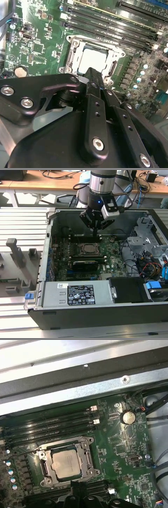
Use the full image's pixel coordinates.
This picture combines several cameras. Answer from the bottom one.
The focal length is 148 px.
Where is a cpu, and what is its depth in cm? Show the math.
Position in the image: (66, 465)
Edge pixels: (62, 451), (67, 477)
Apparent size = √((67 - 62)² + (477 - 451)²) = 26 px
Physical size ≈ 4.5 cm
Depth = focal length · physical size / apparent size = 148 · 4.5 / 26 = 25.6 cm
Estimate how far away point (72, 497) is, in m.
0.114
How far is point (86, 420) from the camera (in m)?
0.240
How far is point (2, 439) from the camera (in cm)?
23.2
